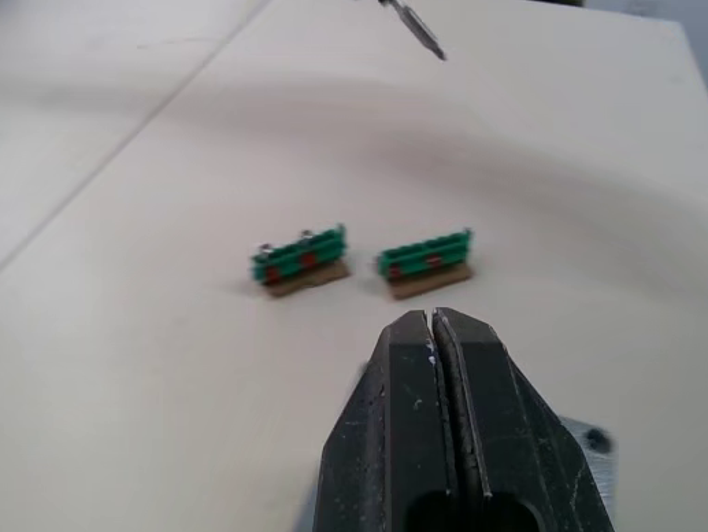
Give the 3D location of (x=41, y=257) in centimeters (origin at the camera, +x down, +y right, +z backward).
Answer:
(-0.4, -16.0, -28.2)

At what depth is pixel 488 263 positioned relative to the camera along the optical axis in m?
0.283

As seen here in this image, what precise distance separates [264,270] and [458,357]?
18.7 cm

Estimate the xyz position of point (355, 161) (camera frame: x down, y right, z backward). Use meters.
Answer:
(-0.065, 0.001, -0.338)

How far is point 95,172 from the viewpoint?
334mm

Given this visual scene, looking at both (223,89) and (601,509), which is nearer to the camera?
(601,509)

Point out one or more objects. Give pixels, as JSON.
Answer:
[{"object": "flat grey lid", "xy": [595, 451]}]

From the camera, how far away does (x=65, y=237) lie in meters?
0.292

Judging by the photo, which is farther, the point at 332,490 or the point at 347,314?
the point at 347,314

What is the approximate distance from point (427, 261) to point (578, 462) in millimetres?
201

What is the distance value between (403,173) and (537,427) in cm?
27.4

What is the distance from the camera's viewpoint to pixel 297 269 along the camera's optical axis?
0.857ft

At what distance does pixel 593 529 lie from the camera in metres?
0.055

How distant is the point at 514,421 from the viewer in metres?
0.064

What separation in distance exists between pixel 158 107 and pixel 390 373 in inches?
14.60

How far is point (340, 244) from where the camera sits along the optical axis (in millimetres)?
267

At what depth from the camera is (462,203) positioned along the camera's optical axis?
312 millimetres

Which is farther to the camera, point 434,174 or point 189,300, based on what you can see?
point 434,174
